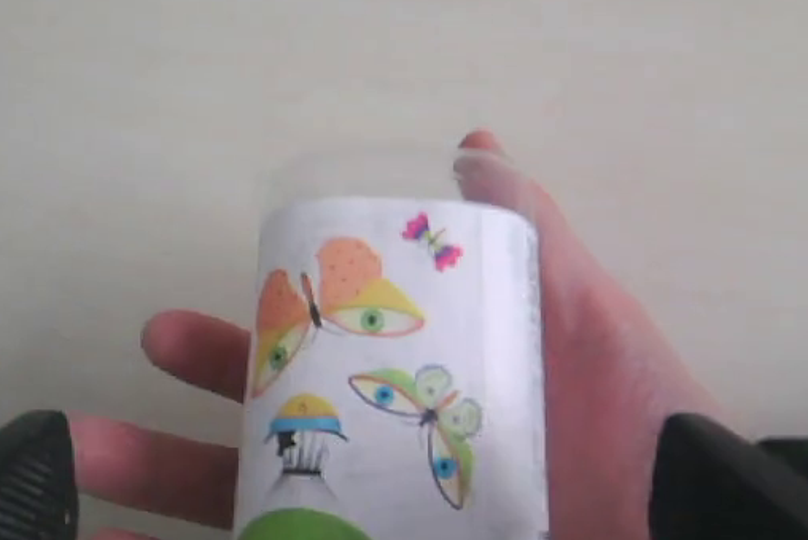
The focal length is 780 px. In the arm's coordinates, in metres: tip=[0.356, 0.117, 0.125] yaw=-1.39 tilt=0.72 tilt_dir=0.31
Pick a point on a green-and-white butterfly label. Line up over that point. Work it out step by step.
Green-and-white butterfly label: pixel (396, 379)
Spot straight below the gripper: (371, 471)
Gap right in the image ≈ 0.004 m
Gap up in the image ≈ 0.013 m
Image right, in the arm's axes = (cos(yaw), sin(yaw)) = (cos(-1.39), sin(-1.39)) = (0.180, -0.984)
Image up, in the arm's axes = (-sin(yaw), cos(yaw)) = (0.984, 0.180)
Move = gap right * image right + gap up * image up = 0.004 * (0.180, -0.984) + 0.013 * (0.984, 0.180) = (0.014, -0.002) m
Target = tip + move = (0.356, 0.117) + (0.014, -0.002) = (0.370, 0.115) m
Length of the move = sqrt(0.014^2 + (-0.002)^2) = 0.014 m
Lined up before moving (within 0.02 m)? 0.014 < 0.02, so yes
